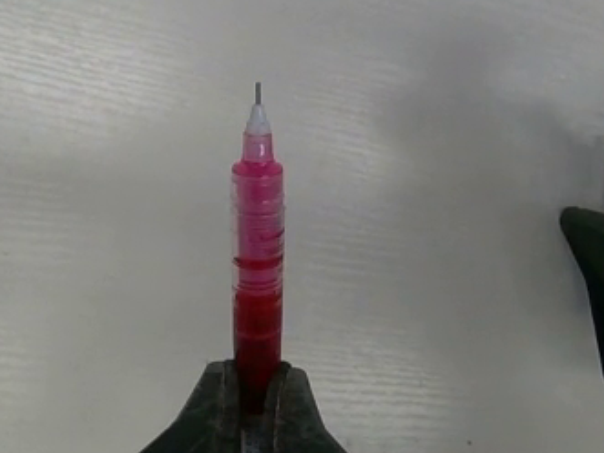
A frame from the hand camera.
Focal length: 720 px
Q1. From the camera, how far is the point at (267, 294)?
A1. About 0.135 m.

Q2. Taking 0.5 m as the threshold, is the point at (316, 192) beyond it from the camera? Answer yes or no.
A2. No.

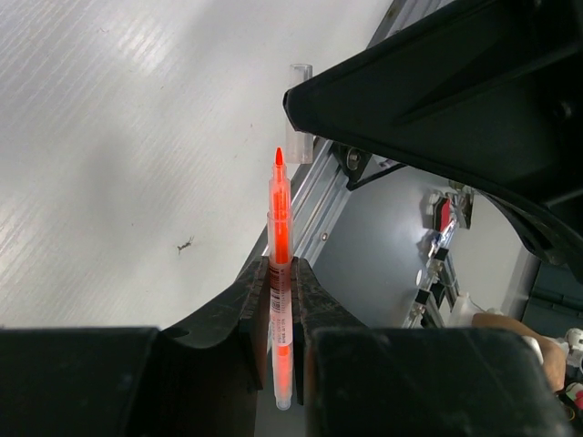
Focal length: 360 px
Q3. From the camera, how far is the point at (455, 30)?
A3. About 0.100 m.

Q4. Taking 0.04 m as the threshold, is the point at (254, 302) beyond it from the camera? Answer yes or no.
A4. Yes.

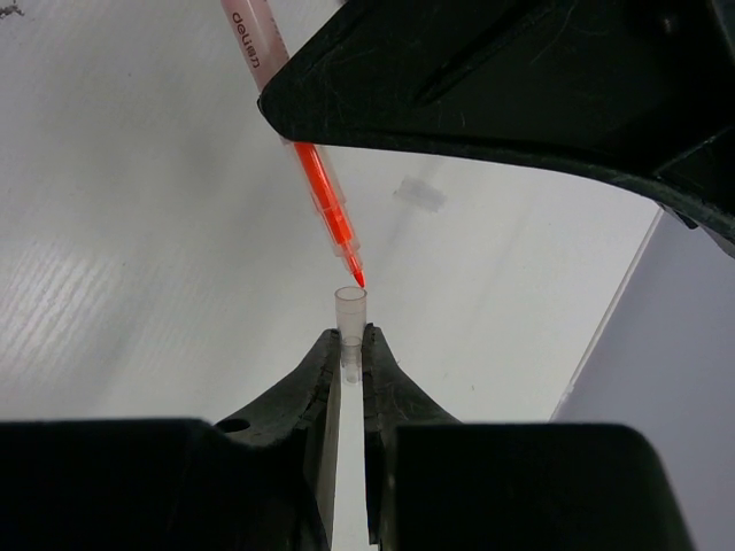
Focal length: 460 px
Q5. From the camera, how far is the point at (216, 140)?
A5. About 0.248 m.

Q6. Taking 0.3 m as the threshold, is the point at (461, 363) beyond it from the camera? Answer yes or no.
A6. Yes.

